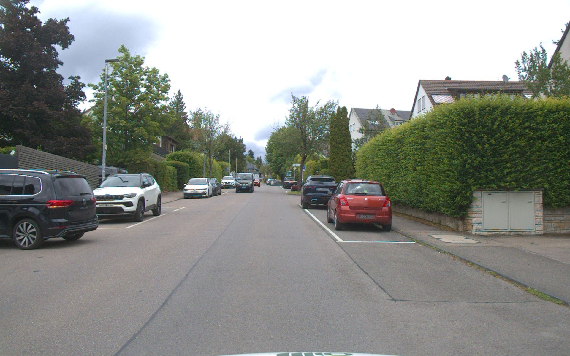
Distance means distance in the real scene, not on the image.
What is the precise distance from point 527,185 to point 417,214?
5.63 meters

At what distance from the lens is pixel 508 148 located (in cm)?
1346

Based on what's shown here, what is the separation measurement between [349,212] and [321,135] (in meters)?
32.0

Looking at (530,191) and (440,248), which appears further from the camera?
(530,191)

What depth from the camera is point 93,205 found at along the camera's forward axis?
1112cm

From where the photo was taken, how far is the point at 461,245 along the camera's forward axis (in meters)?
11.1

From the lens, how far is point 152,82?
3614 centimetres

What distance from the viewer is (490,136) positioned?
13.5 meters

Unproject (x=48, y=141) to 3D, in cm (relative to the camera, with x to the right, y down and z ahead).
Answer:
(-1504, -202, 2987)

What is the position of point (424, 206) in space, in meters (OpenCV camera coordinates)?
(4.58, 1.00, 16.28)

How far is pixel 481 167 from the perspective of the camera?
509 inches

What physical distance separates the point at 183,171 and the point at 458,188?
3797 centimetres

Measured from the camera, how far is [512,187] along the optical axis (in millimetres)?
13511

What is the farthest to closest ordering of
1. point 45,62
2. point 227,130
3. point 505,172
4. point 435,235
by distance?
point 227,130 > point 45,62 > point 505,172 > point 435,235

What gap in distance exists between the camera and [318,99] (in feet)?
158

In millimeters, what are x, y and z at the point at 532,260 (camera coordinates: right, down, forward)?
(4643, 1557, 9169)

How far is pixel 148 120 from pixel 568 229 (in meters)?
27.4

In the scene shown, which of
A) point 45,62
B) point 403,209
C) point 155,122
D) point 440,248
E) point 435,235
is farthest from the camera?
point 155,122

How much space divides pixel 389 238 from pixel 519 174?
4337mm

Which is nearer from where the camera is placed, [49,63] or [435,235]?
[435,235]

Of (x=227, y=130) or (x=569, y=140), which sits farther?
(x=227, y=130)

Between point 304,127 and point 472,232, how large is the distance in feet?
105

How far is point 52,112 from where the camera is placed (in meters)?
29.3
